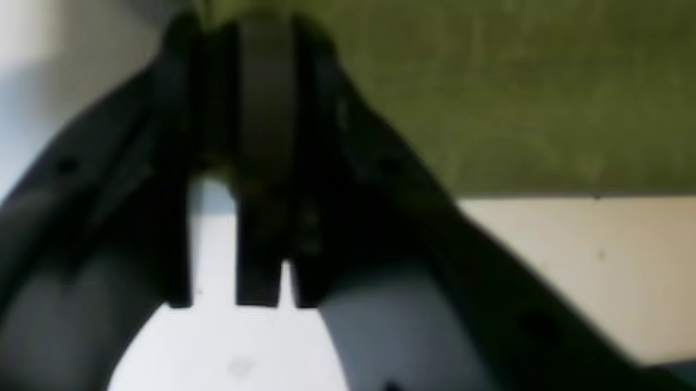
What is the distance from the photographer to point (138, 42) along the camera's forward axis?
111 mm

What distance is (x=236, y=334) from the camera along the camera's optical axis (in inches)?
5.19

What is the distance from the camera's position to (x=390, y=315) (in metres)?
0.082

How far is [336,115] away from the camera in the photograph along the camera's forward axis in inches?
3.66

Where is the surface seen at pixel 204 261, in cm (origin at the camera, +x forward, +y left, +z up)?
(12.7, 2.7, -1.2)

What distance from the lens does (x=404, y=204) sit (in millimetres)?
80

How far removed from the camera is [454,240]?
7.6 centimetres

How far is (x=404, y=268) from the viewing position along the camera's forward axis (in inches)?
3.02

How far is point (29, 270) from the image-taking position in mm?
64

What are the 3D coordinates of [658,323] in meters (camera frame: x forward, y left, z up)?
(0.178, -0.071, -0.029)

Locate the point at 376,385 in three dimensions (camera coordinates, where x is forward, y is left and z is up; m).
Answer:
(0.088, -0.003, -0.022)

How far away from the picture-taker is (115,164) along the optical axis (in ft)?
0.270
